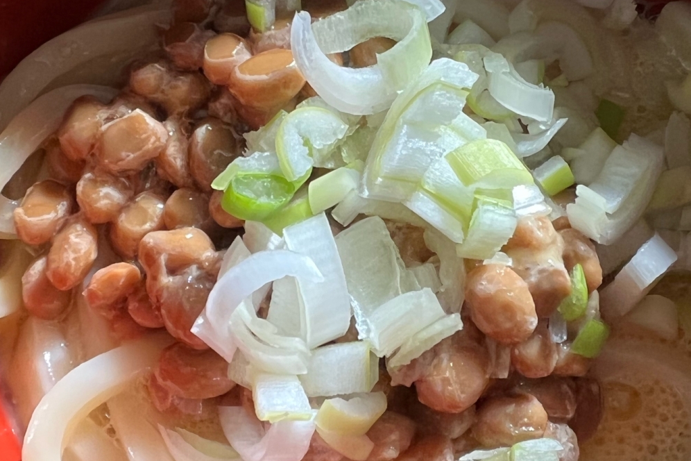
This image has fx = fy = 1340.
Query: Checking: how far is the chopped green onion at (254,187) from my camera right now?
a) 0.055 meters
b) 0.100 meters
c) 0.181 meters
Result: c
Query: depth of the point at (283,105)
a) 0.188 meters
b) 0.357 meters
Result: a
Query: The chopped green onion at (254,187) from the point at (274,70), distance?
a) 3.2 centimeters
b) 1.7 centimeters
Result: b
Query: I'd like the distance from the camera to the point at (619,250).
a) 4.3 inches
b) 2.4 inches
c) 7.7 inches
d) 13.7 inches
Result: c
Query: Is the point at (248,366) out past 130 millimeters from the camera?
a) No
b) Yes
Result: b
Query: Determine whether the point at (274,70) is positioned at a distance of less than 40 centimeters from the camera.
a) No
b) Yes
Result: b
